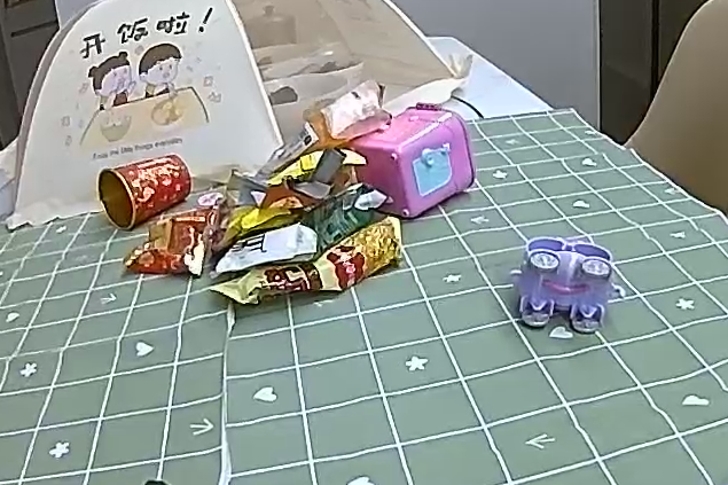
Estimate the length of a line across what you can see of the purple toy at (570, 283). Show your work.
Actual size: about 6.8 cm
Edge pixels: (512, 281), (613, 286)
Size in pixels = sqrt((613 - 512)^2 + (286 - 281)^2) = 101 px
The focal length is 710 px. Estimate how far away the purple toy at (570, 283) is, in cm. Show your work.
Distance = focal length * actual size / size in pixels = 710 * 6.8 / 101 = 47.8 cm
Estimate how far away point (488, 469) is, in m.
0.370
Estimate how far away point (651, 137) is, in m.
1.438
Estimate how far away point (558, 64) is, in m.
2.345
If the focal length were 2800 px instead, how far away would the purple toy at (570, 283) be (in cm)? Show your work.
Distance = focal length * actual size / size in pixels = 2800 * 6.8 / 101 = 188.5 cm
